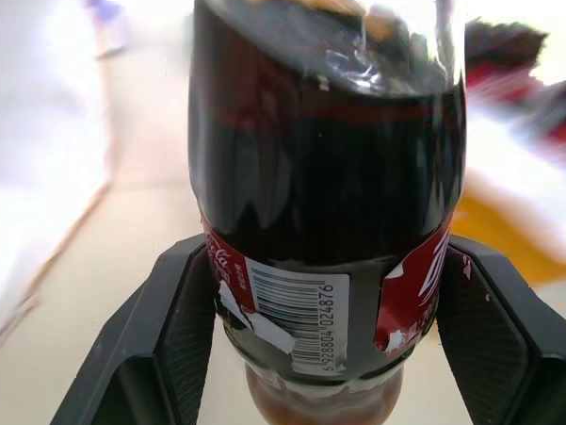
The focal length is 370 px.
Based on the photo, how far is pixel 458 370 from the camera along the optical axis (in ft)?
0.248

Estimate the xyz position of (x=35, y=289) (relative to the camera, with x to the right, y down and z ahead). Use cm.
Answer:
(-11.5, 3.6, 17.2)

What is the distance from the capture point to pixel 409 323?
68 mm

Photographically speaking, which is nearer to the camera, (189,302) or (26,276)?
(189,302)

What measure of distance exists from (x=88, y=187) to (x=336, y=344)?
0.191 m

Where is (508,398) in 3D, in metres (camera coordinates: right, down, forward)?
(0.037, 0.031, 0.060)

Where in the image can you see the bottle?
(325, 175)

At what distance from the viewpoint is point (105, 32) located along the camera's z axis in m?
0.358

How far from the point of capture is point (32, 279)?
0.174 metres

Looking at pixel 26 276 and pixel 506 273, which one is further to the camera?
pixel 26 276

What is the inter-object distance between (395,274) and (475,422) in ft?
0.120

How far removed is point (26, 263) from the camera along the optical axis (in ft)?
0.556

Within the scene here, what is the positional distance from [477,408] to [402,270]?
0.033 meters

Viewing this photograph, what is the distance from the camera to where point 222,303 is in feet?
0.237

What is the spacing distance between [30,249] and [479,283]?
0.185 metres

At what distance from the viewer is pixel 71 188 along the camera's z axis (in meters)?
0.197

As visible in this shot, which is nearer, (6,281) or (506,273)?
(506,273)

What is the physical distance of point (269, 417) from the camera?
92 mm
